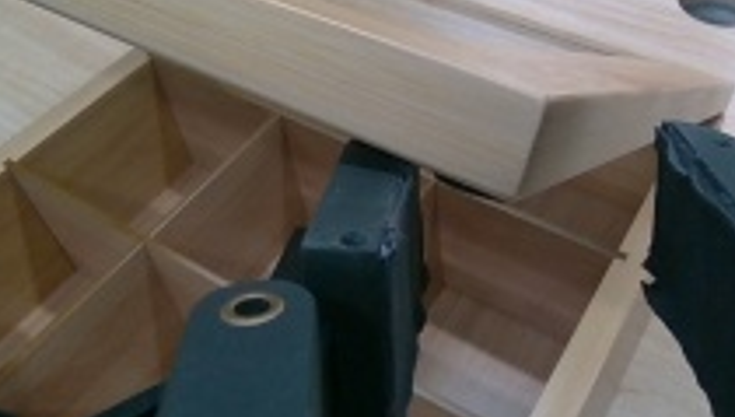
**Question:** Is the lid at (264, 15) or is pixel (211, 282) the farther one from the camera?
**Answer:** pixel (211, 282)

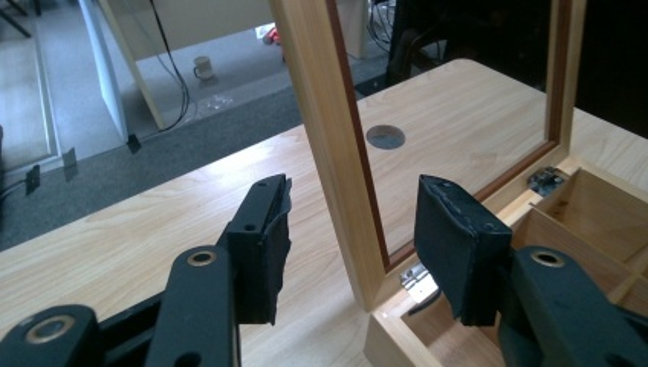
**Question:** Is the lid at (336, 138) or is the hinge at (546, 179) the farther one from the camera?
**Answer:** hinge

